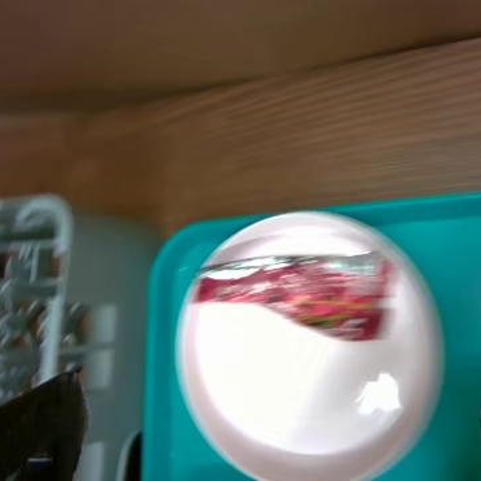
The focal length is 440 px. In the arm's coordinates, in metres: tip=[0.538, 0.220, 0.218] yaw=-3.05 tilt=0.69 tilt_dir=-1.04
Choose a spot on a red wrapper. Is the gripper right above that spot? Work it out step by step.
Red wrapper: at (322, 289)
Spot straight below the gripper: (387, 347)
Error right in the image: about -0.042 m
Error up in the image: about 0.039 m
Image right, in the arm's axes = (cos(yaw), sin(yaw)) = (cos(-3.05), sin(-3.05)) = (-0.996, -0.091)
Image up, in the arm's axes = (-sin(yaw), cos(yaw)) = (0.091, -0.996)
Move = error right * image right + error up * image up = -0.042 * (-0.996, -0.091) + 0.039 * (0.091, -0.996) = (0.045, -0.035) m
Target = tip + move = (0.538, 0.220) + (0.045, -0.035) = (0.583, 0.185) m
Distance to move = sqrt(0.045^2 + (-0.035)^2) = 0.057 m
Lined up (within 0.02 m)? 0.057 >= 0.02, so no
